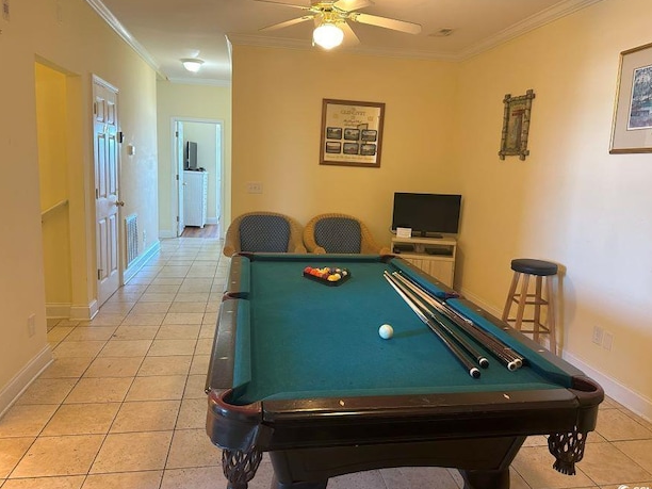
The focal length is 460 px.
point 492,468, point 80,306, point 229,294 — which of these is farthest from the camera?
point 80,306

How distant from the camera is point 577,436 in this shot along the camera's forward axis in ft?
4.55

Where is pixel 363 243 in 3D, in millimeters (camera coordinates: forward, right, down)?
(4813, 399, -12)

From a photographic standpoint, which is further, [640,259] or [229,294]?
[640,259]

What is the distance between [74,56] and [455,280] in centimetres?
411

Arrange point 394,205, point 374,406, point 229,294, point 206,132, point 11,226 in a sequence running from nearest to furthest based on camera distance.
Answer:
point 374,406 < point 229,294 < point 11,226 < point 394,205 < point 206,132

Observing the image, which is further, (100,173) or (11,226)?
(100,173)

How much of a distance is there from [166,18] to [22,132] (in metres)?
2.04

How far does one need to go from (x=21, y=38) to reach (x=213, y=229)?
21.8ft

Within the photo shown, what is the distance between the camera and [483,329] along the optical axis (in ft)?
6.08

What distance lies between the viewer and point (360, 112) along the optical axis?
15.8 ft

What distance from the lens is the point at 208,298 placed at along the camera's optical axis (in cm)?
455

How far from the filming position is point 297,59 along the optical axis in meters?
4.64

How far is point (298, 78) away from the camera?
4.67 m

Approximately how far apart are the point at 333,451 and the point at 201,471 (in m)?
0.95

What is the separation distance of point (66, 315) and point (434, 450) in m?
3.45

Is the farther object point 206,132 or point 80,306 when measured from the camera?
point 206,132

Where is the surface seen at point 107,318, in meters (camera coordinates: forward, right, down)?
(3.88, -1.86, 0.63)

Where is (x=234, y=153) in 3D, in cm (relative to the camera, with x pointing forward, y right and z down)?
(468, -94, -93)

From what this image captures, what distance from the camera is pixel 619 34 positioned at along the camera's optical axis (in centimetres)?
283

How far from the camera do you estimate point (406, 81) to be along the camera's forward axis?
4.85 m

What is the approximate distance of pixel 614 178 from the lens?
2.84 metres

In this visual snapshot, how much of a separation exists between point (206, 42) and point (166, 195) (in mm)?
3590
